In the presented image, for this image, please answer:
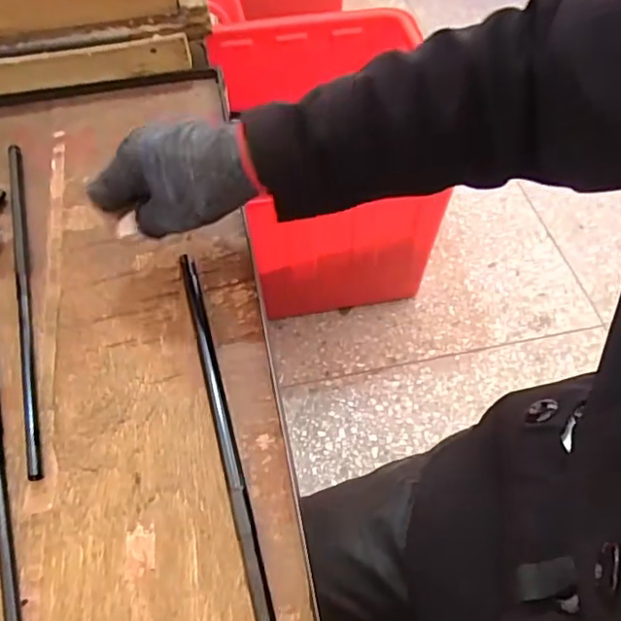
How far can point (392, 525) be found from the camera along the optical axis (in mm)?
464

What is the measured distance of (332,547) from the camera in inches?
18.75

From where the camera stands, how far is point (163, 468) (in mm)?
358

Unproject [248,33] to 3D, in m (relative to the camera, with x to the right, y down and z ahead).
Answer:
(-0.125, -0.559, 1.172)

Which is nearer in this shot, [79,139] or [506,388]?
[79,139]

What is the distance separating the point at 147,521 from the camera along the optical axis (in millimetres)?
340

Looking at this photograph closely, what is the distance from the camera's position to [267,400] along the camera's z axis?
38.4cm

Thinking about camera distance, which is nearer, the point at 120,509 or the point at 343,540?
the point at 120,509

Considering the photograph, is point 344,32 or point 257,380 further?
point 344,32

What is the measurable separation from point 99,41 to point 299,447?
71.4cm

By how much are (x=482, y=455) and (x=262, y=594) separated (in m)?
0.193

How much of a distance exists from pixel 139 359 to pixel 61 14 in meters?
0.398

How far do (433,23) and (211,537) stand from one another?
7.055 ft

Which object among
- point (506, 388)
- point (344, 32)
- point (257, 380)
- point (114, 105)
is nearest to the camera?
point (257, 380)

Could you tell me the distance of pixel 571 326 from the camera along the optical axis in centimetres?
116.1

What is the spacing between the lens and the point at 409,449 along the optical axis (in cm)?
101.9

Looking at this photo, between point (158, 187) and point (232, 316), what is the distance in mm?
109

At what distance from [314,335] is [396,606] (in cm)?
74.7

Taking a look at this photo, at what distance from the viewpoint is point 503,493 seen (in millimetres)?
380

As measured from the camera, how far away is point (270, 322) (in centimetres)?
117.9

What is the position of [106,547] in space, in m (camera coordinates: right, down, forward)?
(-0.122, 0.142, 0.331)

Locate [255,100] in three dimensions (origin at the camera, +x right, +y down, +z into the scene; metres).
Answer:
(-0.127, -0.483, 1.329)

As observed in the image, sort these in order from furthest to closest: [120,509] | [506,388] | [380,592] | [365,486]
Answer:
[506,388], [365,486], [380,592], [120,509]
